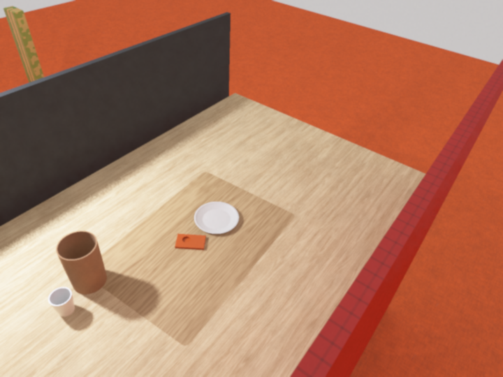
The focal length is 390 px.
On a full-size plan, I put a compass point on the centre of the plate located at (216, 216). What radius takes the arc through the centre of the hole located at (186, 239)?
12.2 cm
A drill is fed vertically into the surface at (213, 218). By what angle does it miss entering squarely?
0 deg
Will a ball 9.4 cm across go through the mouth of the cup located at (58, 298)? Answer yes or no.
No
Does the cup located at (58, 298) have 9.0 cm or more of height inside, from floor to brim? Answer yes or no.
No
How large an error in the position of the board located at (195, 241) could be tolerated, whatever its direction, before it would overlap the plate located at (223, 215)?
1.0 cm
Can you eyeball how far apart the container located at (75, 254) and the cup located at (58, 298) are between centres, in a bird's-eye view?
9.1 cm
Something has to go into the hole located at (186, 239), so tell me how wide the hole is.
2.3 cm
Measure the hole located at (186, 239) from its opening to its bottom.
0.7 cm
